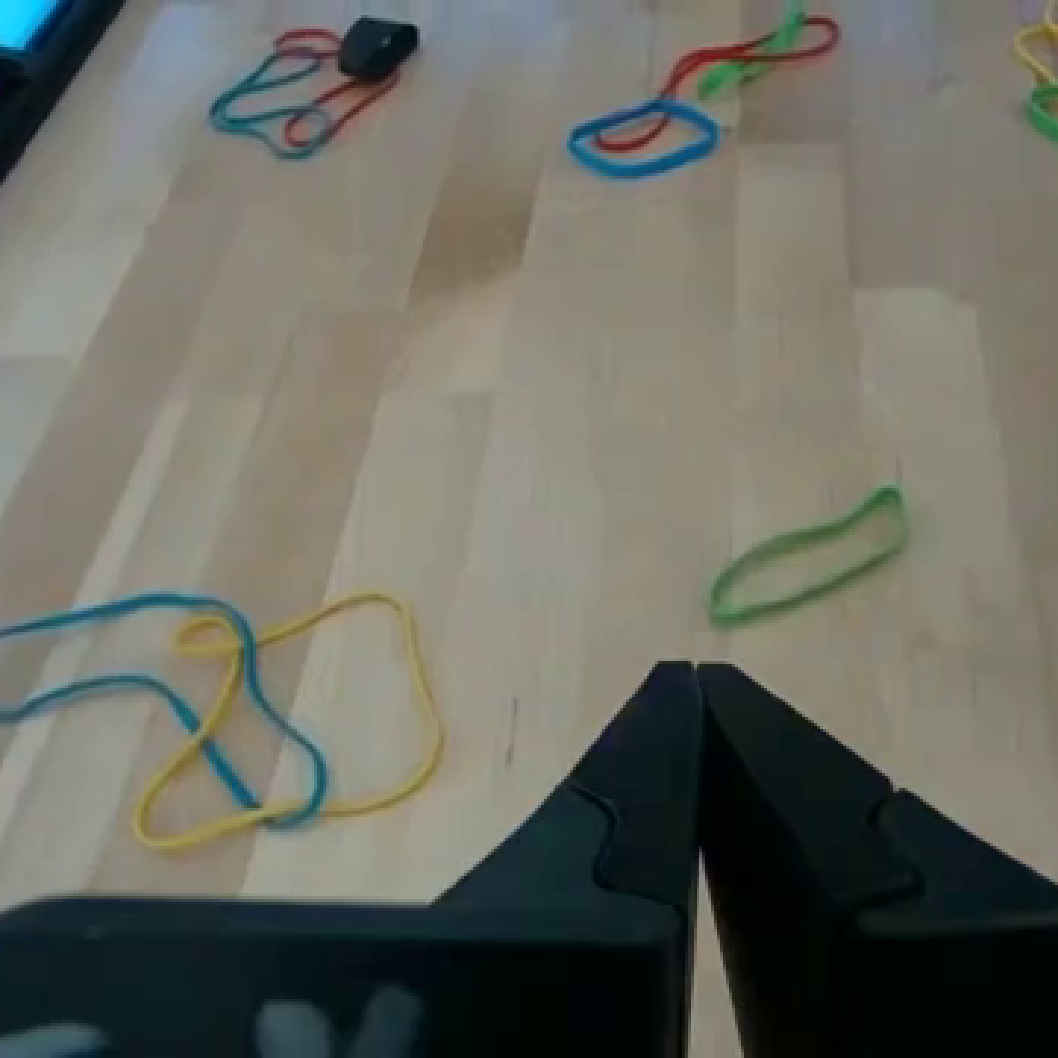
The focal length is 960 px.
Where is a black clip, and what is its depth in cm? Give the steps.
Location: (368, 54)
Edges: (342, 49), (415, 49)
Size in the image = 415 − 342 = 73 px
True size ≈ 4.0 cm
Depth = focal length × true size / size in the image = 960 × 4.0 / 73 = 52.6 cm
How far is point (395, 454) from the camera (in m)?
0.365
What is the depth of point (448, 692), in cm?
30.7
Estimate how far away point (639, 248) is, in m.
0.417
